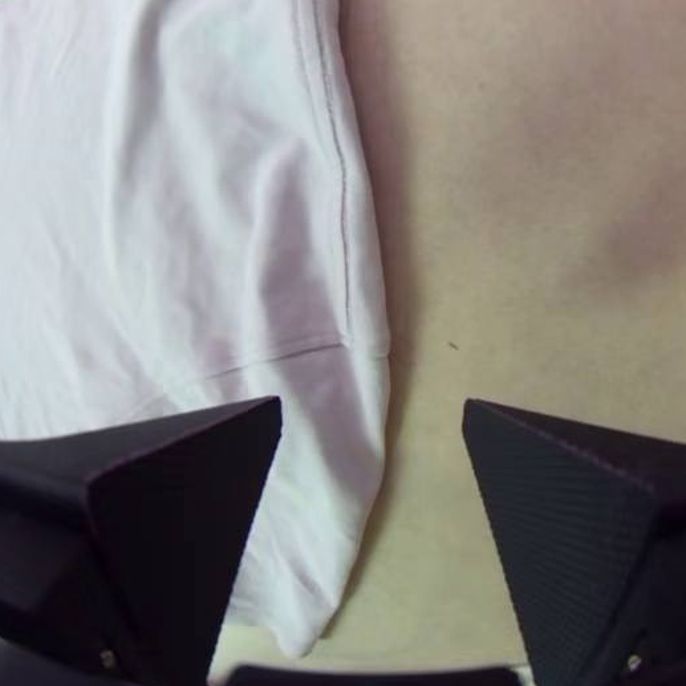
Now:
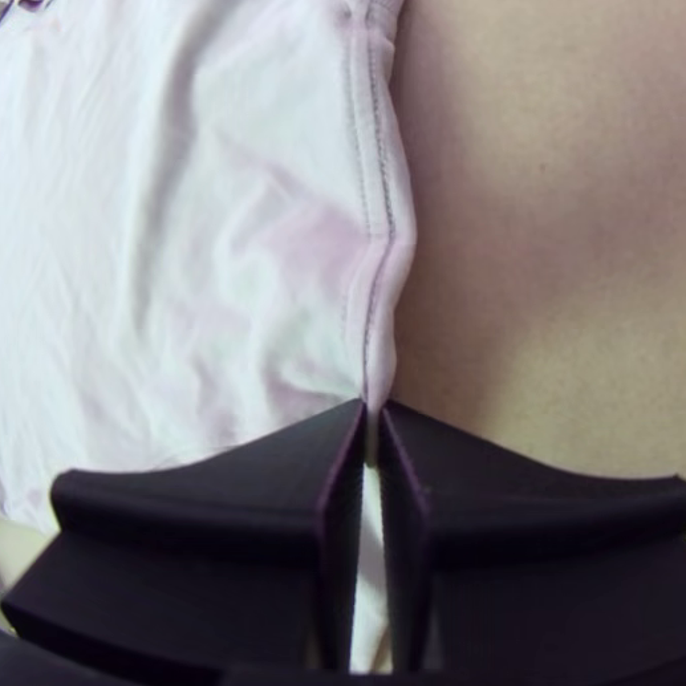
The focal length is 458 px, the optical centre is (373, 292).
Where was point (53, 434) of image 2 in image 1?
[51, 390]
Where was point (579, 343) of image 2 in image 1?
[527, 245]
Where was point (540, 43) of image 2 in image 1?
out of view
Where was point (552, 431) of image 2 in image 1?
[509, 331]
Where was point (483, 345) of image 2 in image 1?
[437, 252]
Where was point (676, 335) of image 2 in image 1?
[621, 235]
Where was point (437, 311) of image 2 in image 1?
[392, 223]
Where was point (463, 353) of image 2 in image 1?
[419, 261]
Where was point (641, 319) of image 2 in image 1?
[585, 221]
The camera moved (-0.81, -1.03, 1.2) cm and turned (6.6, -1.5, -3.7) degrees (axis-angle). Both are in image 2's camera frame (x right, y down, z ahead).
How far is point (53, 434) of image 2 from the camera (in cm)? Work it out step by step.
In image 1: (51, 390)
Lens distortion: too large to triangulate
Estimated depth ≈ 21.2 cm
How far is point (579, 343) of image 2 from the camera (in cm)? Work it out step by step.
In image 1: (527, 245)
Lens distortion: too large to triangulate
Estimated depth ≈ 12.0 cm
